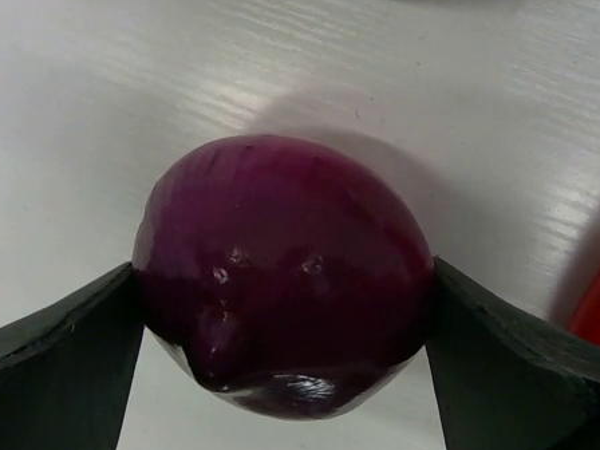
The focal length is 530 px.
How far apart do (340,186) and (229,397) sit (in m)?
0.05

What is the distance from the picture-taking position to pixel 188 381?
0.21 m

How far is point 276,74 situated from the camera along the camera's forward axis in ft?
0.49

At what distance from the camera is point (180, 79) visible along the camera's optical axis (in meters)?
0.16

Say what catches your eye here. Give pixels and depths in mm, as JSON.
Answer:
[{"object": "purple onion", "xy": [284, 268], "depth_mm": 109}]

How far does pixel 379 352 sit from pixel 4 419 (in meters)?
0.07

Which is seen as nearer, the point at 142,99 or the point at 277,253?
the point at 277,253

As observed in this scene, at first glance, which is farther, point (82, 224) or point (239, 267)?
point (82, 224)

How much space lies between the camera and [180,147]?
17.0 cm

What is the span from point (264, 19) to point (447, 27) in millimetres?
50

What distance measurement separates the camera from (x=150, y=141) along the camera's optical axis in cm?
17.2

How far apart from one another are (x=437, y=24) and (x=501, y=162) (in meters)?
0.04

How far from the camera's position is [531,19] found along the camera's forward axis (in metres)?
0.13

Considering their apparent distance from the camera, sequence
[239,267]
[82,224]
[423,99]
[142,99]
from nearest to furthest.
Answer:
[239,267] < [423,99] < [142,99] < [82,224]

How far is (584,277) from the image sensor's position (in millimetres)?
148

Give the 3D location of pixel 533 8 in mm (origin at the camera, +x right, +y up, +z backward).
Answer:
(56, 52, -124)

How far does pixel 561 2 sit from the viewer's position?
0.12 m

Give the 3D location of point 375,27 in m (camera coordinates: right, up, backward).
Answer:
(0.020, 0.052, -0.137)
